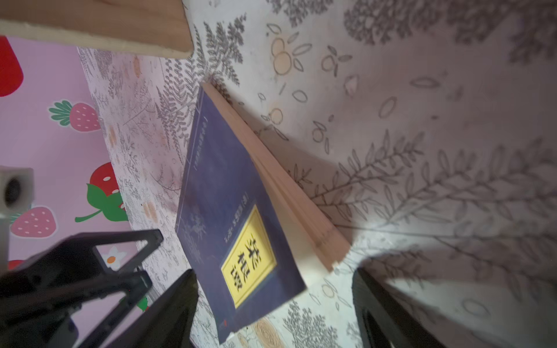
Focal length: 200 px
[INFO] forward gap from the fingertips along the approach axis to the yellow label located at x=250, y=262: 3.2cm
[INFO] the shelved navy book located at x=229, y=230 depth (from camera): 14.9cm
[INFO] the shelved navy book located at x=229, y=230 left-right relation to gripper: Left
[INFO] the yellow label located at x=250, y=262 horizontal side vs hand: Left
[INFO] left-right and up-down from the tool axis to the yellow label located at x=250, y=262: Left 1.8cm / down 2.7cm
